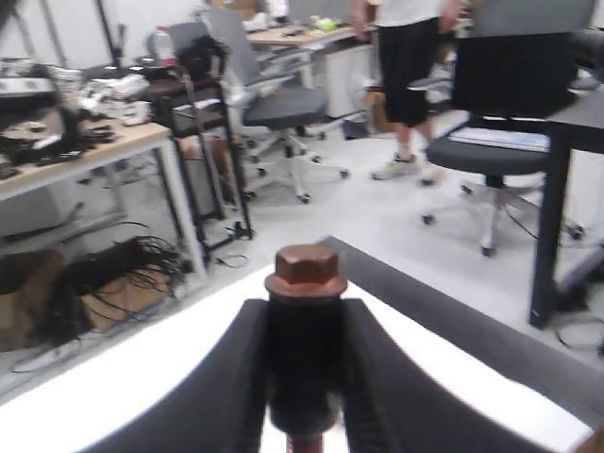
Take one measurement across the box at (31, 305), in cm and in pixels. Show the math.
Real span ≈ 41.4 cm
Edges: (31, 253), (31, 346)
Span in the image = 346 - 253 = 93 px
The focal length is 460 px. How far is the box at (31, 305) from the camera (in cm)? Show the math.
Depth = focal length * real span / span in the image = 460 * 41.4 / 93 = 204.8 cm
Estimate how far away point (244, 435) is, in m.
0.076
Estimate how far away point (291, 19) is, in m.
3.901
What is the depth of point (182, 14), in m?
4.427
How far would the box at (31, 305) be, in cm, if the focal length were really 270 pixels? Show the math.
Depth = focal length * real span / span in the image = 270 * 41.4 / 93 = 120.2 cm
